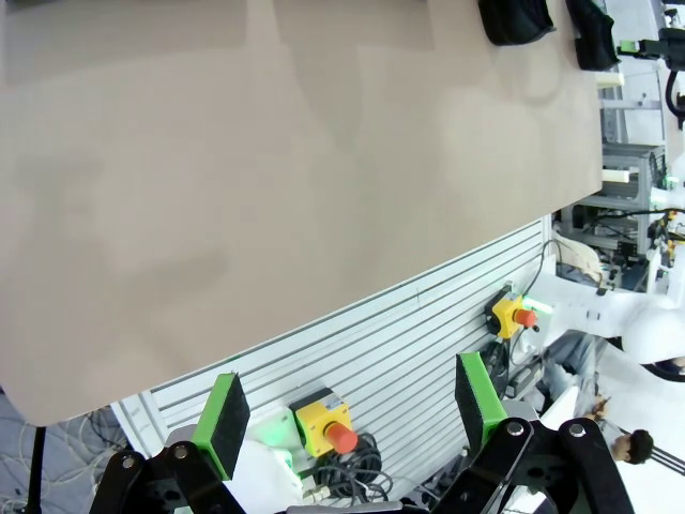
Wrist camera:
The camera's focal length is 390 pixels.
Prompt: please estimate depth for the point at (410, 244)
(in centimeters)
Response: 46.7

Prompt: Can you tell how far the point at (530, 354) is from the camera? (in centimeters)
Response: 101.8

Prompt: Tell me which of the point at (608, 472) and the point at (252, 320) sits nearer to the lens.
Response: point at (608, 472)

